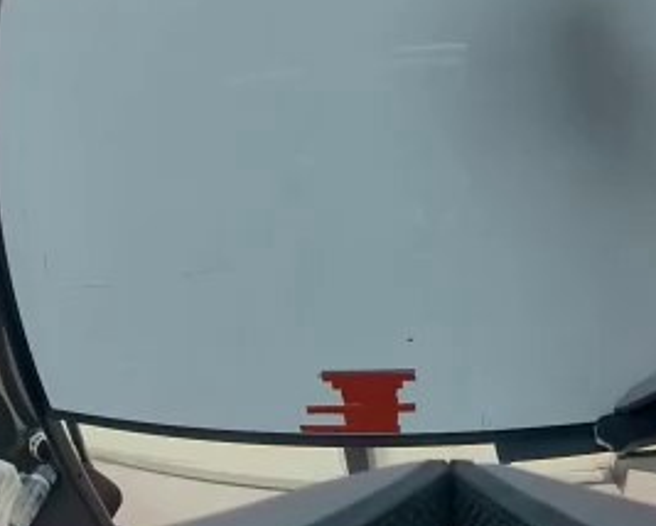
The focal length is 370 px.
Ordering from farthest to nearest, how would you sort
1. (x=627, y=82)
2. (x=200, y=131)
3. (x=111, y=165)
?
(x=111, y=165) → (x=200, y=131) → (x=627, y=82)

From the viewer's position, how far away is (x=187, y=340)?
0.455 metres

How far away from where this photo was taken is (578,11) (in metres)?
0.268

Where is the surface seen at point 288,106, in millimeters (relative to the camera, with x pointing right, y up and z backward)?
(-43, 154, -365)

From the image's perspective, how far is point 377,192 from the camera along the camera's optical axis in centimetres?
35.9

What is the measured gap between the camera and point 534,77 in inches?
11.62

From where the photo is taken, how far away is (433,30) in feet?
1.026

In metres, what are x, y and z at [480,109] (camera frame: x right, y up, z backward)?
(0.137, 0.149, -0.316)

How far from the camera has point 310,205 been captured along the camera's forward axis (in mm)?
379

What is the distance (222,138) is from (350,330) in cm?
24.1

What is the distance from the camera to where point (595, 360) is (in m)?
0.330

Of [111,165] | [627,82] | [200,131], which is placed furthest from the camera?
[111,165]

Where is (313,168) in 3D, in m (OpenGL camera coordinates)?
(-0.016, 0.093, -0.371)

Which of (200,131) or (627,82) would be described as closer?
(627,82)

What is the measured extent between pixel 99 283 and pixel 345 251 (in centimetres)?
33.0

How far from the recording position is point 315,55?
1.140 ft

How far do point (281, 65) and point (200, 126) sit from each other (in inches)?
4.19

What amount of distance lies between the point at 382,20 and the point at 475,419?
439 mm

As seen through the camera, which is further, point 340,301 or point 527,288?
point 340,301

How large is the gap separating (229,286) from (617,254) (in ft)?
1.381

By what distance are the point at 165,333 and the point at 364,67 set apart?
0.377 metres

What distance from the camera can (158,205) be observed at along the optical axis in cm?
42.6

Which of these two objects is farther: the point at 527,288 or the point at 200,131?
the point at 200,131
